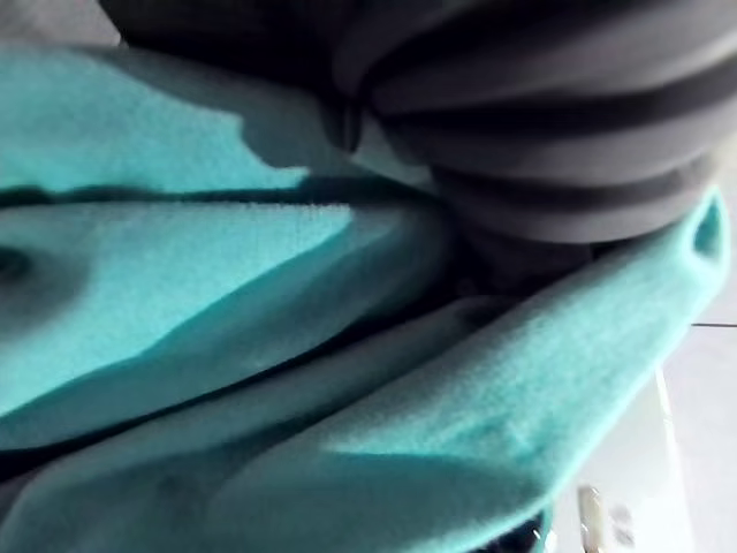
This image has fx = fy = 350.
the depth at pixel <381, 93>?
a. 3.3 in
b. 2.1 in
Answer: a. 3.3 in
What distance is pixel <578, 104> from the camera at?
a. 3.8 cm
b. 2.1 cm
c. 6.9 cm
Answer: c. 6.9 cm
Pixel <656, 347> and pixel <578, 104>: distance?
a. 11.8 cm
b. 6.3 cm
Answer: b. 6.3 cm
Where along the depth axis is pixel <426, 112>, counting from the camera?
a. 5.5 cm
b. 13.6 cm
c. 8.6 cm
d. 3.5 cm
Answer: c. 8.6 cm
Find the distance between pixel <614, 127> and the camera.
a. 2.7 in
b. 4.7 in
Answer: a. 2.7 in
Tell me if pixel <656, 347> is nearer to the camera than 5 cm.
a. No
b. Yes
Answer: a. No
